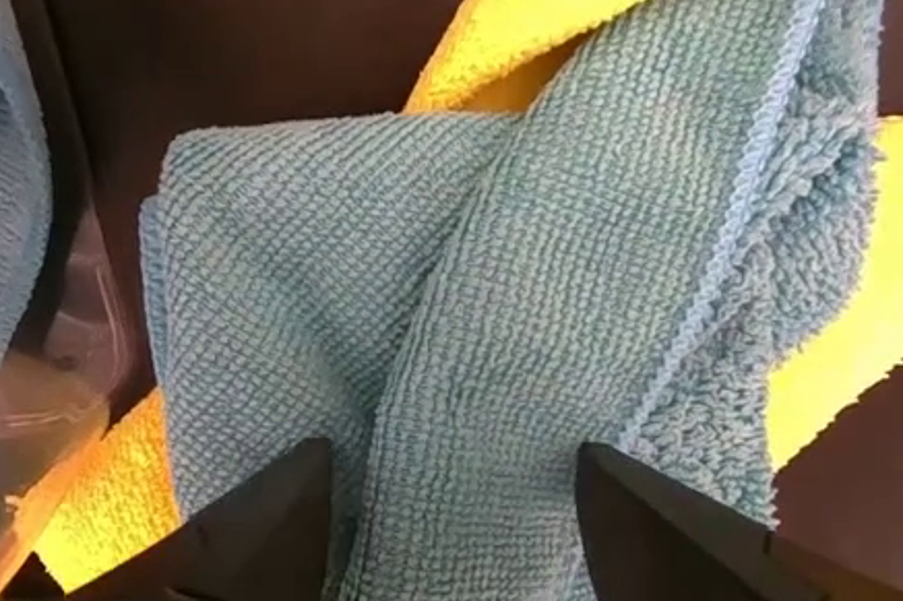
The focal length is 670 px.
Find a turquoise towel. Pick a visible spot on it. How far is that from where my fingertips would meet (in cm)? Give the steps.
Where the fingertips would meet: pixel (463, 467), depth: about 10.9 cm
Turquoise towel: pixel (465, 292), depth: about 10.2 cm
Ahead = object depth - fingertip depth = 10.2 - 10.9 = -0.7 cm
Right of the fingertips: about 0.0 cm
Down from the fingertips: about -2.8 cm
Straight-line distance = sqrt(ahead^2 + right^2 + down^2) = sqrt((-0.7)^2 + 0.0^2 + (-2.8)^2) = 2.9 cm
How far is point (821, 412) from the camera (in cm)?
13.8
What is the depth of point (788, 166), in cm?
10.6
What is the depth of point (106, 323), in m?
0.162
